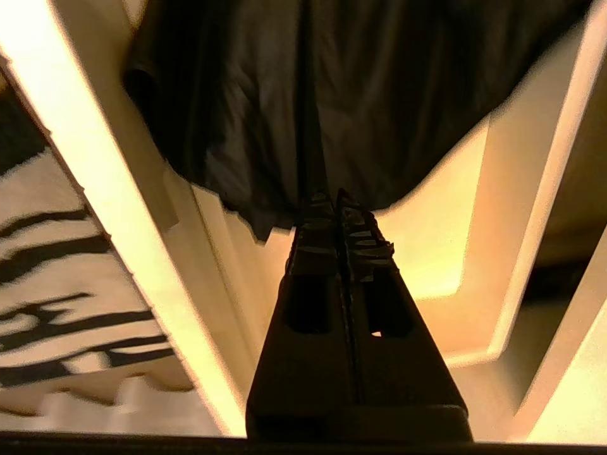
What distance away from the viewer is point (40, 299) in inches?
26.82

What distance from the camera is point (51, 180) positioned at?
1.834 feet

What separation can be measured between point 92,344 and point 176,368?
181mm

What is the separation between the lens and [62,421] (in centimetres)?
82.8

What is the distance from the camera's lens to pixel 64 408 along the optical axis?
83.9 cm

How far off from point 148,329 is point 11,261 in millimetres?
262

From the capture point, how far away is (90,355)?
2.585 ft

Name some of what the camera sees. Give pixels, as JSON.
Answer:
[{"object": "dark cloth", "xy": [332, 94]}]

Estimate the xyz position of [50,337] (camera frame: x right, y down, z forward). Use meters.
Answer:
(-0.468, 0.203, 0.739)

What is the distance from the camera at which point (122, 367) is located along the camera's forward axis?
82.8 cm

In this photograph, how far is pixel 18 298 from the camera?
670 millimetres

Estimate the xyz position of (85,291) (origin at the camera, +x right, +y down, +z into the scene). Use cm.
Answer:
(-37.3, 10.9, 68.9)

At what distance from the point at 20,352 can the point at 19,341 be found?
0.034m

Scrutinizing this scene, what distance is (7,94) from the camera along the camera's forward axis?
482 millimetres

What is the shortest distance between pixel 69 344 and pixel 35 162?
38.7cm
